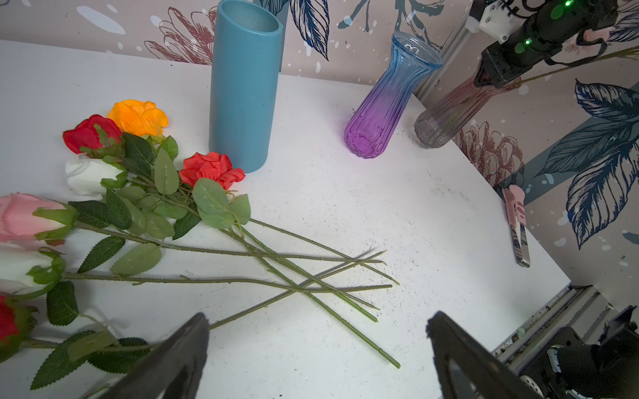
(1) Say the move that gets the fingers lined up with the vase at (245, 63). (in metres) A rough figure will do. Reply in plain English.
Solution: 0.08 meters to the left and 0.10 meters up to line up with the vase at (245, 63).
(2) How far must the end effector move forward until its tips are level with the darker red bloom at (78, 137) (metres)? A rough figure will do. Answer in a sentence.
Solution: The darker red bloom at (78, 137) is 0.24 meters ahead.
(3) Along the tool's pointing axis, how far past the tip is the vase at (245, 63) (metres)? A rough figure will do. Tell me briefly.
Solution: Approximately 0.23 meters.
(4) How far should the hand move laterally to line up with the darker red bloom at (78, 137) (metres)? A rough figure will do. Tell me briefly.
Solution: Probably 0.31 meters to the left.
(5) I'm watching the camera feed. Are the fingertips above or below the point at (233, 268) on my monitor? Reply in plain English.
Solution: In the photo, the fingertips are below the point at (233, 268).
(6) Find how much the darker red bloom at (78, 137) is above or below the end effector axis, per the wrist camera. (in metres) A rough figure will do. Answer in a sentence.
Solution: Shift 0.02 meters up to line up.
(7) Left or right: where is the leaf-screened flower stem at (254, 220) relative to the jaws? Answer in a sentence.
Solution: The answer is left.
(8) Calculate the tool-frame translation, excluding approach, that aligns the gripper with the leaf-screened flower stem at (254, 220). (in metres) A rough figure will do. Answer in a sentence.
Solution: To center the leaf-screened flower stem at (254, 220) on the tool axis, the gripper moves 0.10 meters to the left and 0.10 meters down.
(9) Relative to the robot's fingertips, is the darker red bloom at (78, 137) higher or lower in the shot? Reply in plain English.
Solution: In the shot, the darker red bloom at (78, 137) appears higher than the robot's fingertips.
